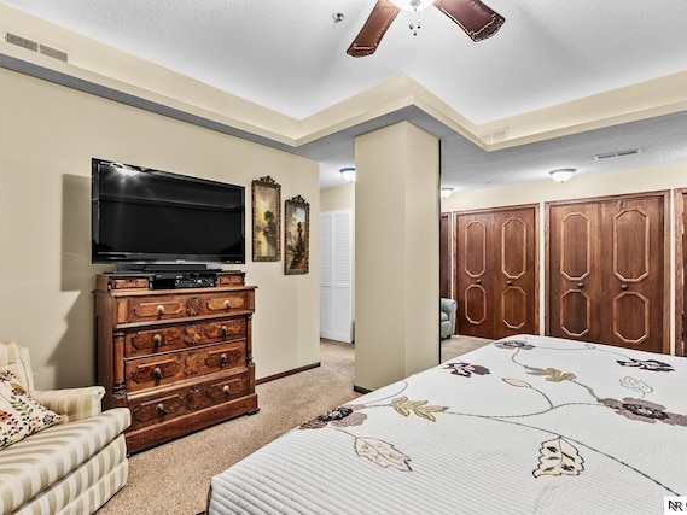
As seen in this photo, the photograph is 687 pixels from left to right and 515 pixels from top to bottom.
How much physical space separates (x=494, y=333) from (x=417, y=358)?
10.1 ft

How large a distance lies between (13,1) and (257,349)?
10.0 feet

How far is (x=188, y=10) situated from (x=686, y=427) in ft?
10.1

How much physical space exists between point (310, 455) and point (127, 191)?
2.32 m

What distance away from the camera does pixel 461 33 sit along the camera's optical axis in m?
2.32

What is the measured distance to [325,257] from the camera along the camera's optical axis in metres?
5.76

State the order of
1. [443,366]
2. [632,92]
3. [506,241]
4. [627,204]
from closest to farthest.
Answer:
[443,366] < [632,92] < [627,204] < [506,241]

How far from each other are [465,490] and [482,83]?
3.16m

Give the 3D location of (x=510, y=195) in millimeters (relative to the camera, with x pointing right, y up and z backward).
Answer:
(2631, 972, -5460)

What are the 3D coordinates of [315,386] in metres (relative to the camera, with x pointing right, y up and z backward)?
(-0.27, -1.29, -3.50)

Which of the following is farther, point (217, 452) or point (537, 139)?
point (537, 139)

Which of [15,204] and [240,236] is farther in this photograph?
[240,236]

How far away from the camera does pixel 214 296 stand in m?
2.66

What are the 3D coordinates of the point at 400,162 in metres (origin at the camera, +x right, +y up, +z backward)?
(0.49, 0.81, -2.97)

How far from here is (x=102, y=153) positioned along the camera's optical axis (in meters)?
2.61

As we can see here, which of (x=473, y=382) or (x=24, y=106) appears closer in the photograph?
(x=473, y=382)

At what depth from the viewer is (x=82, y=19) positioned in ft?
7.48

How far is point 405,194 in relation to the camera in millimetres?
2948

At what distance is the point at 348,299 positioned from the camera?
539 centimetres

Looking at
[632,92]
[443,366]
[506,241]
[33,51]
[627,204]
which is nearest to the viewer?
[443,366]

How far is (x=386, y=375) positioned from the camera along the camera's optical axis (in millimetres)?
3063

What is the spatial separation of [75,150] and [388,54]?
2347 millimetres

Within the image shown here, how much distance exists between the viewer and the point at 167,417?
7.84ft
